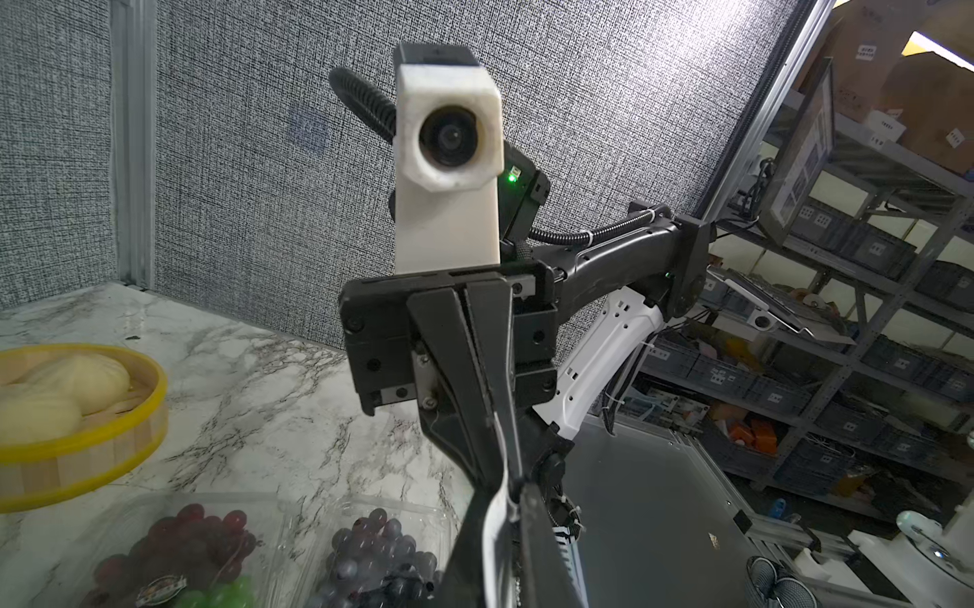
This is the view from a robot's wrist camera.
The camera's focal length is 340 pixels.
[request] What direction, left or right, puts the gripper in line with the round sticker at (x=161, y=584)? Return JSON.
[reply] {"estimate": "left"}
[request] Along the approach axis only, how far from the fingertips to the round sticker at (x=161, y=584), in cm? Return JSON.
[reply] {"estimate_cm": 6.7}
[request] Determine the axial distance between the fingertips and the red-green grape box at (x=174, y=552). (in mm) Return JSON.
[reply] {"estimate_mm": 89}
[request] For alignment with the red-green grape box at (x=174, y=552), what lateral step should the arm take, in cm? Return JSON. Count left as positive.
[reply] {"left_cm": 24.5}
